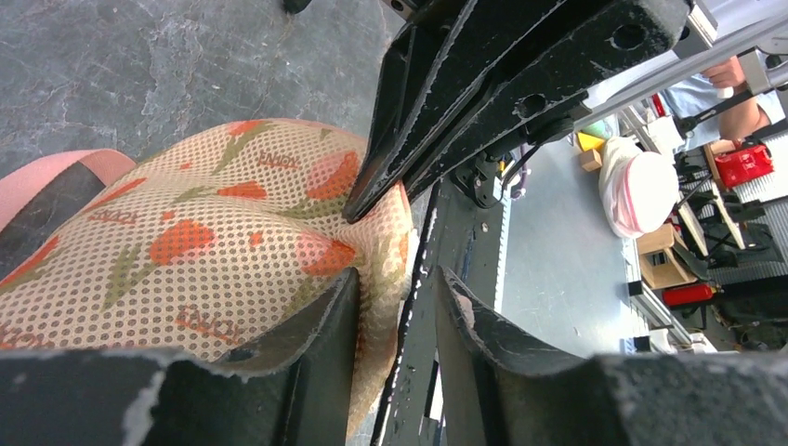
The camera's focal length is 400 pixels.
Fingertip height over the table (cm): 15.8
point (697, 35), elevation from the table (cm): 26.2
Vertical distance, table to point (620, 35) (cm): 24.9
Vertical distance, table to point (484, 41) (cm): 22.0
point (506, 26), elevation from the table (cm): 22.7
